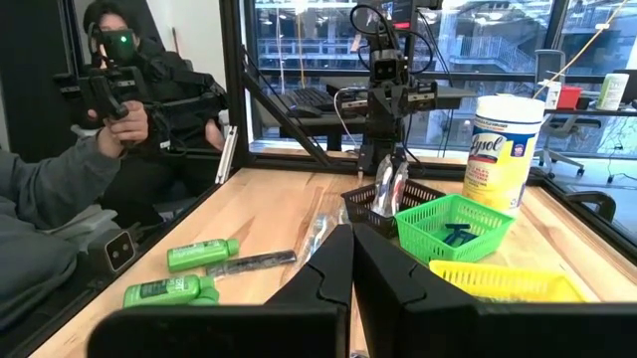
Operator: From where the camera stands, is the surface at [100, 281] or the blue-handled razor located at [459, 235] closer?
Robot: Should be the surface at [100, 281].
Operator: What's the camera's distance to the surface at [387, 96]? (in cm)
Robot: That's 58.1 cm.
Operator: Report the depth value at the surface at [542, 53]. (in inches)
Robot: 111.7 in or so.
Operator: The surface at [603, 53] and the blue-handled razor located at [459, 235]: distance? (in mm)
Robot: Approximately 3915 mm.
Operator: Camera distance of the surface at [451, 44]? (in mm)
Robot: 3341 mm from the camera.
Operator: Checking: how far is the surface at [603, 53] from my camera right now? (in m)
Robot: I'd estimate 3.182 m.
